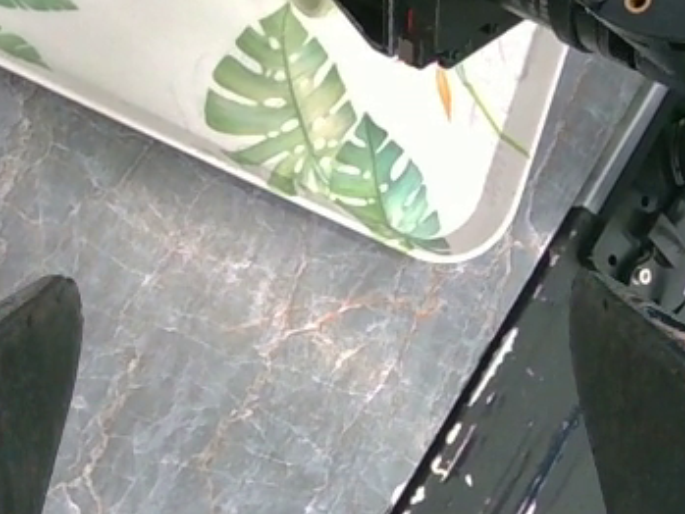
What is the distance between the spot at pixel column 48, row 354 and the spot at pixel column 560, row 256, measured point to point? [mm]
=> 353
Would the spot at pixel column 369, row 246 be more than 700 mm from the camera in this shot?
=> no
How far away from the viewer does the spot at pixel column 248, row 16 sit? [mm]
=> 355
